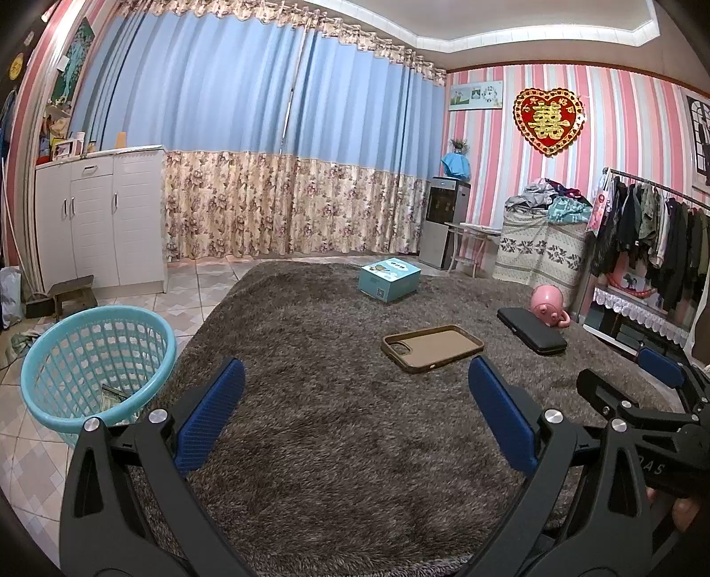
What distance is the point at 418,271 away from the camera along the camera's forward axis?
53.1cm

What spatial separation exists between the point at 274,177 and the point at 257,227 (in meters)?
0.465

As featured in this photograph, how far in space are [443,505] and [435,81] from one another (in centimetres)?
387.1

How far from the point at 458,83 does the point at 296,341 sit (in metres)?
3.801

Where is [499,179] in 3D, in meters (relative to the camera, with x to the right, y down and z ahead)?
(1.586, -1.130, 2.537)

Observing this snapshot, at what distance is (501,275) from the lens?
217.7cm

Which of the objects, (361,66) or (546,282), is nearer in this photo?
(546,282)

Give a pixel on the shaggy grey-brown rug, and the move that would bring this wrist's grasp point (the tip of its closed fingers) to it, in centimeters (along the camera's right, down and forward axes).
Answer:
[337, 444], offset (-1.3, 9.7, 6.7)

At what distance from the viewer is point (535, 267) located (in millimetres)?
1887

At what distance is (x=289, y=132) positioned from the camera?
6.968 feet

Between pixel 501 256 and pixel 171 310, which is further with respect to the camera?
pixel 501 256

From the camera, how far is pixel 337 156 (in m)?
2.471

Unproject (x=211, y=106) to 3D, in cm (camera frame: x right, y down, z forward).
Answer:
(-115.8, -143.3, 166.5)

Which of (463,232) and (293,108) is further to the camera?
(463,232)

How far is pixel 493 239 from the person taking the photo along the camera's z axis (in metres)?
2.552

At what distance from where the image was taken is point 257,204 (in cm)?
223.2

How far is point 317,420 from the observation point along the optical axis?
0.709 feet

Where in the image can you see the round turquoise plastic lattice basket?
(96, 364)

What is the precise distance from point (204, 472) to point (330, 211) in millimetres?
2661
